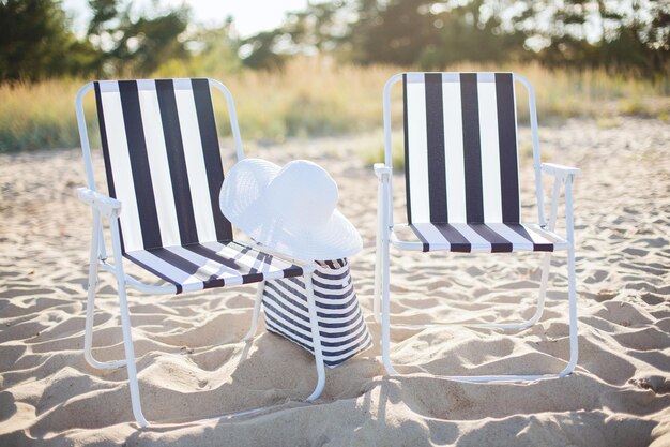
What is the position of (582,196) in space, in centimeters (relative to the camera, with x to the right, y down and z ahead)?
(192, -21, 507)

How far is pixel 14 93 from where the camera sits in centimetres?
902

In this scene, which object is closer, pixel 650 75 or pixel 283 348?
pixel 283 348

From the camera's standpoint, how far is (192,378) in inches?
97.1

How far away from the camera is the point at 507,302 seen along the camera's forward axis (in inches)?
128

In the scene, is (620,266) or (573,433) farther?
(620,266)

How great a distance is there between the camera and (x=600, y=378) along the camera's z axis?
2.38 meters

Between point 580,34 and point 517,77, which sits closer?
point 517,77

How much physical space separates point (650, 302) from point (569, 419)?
120 centimetres

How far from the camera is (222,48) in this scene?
1884cm

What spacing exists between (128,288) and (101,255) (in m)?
1.14

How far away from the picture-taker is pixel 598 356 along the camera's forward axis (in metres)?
2.53

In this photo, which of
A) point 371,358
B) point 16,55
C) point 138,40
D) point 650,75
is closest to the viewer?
point 371,358

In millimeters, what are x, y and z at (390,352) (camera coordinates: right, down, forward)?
(227, 529, 2695)

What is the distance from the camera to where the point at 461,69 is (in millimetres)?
12672

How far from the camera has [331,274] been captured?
250 centimetres

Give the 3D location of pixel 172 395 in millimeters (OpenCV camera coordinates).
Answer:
(-580, 612, 2340)

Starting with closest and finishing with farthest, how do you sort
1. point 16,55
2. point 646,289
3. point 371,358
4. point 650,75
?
point 371,358
point 646,289
point 650,75
point 16,55

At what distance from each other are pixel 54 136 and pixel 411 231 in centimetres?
681

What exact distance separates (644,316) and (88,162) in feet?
7.86

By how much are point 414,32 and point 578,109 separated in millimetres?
15967

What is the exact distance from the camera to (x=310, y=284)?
92.0 inches

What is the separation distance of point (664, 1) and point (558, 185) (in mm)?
15387
